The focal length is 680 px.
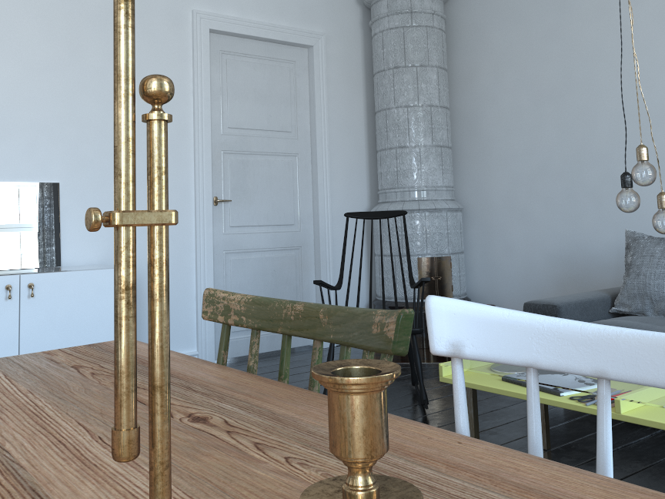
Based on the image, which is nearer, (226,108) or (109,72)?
(109,72)

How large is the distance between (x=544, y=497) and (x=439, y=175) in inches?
188

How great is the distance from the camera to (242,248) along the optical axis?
494 centimetres

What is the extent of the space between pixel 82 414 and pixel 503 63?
485 cm

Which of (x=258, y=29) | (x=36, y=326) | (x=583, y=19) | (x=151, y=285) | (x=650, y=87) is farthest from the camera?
(x=258, y=29)

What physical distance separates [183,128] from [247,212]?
0.79 m

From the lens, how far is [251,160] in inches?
196

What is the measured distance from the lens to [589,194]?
15.2 ft

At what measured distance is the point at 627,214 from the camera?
14.5 feet

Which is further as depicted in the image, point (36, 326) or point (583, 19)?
point (583, 19)

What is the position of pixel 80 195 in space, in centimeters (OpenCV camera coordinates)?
(-156, -33, 417)

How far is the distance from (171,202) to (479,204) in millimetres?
2398

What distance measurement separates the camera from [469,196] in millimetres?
5455

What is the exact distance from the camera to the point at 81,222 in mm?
4176

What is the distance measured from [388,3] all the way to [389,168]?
1310 millimetres

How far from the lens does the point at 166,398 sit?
36cm

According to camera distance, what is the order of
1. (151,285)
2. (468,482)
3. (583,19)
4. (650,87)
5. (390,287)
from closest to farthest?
(151,285) → (468,482) → (650,87) → (583,19) → (390,287)

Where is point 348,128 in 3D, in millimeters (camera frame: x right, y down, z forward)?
(130, -983, 5477)

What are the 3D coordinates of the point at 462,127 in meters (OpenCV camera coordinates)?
(1.06, -0.99, 5.47)

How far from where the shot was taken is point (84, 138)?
4.17 metres

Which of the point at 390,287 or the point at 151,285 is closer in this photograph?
the point at 151,285

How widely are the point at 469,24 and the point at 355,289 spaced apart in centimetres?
234

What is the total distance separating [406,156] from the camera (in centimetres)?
517
